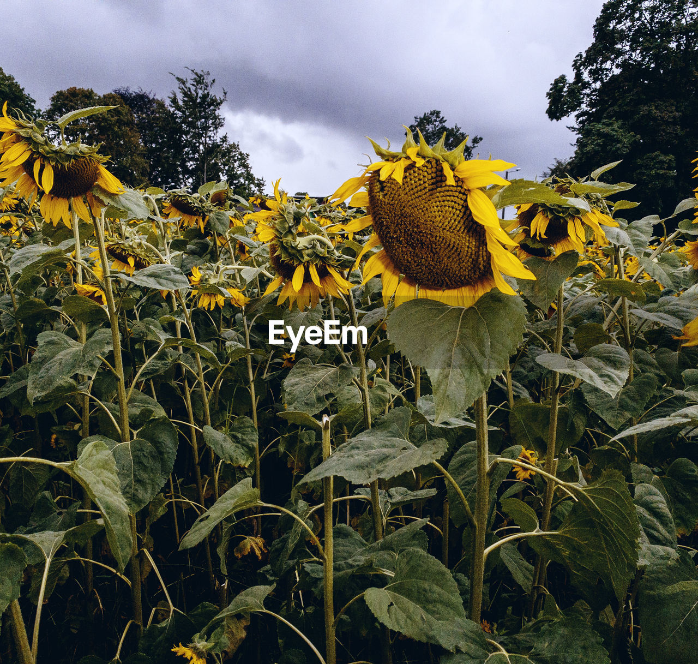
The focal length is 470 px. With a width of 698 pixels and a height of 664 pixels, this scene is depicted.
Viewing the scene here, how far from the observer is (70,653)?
1.72m

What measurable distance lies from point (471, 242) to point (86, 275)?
6.70 feet

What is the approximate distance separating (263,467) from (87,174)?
1.55 meters

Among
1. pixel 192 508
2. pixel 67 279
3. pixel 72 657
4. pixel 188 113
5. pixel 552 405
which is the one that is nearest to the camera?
pixel 552 405

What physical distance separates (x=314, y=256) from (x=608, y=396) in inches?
37.9

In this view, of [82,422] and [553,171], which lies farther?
[553,171]

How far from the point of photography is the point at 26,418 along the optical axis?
2.57 metres

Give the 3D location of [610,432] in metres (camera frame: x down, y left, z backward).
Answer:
(0.37, -0.96, -1.72)

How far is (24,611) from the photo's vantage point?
6.01ft

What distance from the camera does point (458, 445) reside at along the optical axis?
1.87 meters

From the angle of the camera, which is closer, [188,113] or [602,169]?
[602,169]

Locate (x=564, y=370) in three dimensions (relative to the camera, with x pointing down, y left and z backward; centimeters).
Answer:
(9, -51, -111)

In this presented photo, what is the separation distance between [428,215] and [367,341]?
2.69ft

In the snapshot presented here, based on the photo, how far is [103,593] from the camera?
1941 mm

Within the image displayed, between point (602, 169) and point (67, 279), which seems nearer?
point (602, 169)

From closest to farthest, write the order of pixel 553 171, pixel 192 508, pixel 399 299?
pixel 399 299 → pixel 192 508 → pixel 553 171

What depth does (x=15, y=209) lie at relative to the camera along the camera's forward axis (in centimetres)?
376

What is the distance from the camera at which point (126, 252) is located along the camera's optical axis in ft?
6.85

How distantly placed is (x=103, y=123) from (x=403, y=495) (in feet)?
101

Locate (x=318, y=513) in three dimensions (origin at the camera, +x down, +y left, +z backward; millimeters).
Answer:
(880, 147, -2275)

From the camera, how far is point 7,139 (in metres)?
1.39

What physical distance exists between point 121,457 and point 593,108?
2691 cm

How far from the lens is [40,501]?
150 centimetres
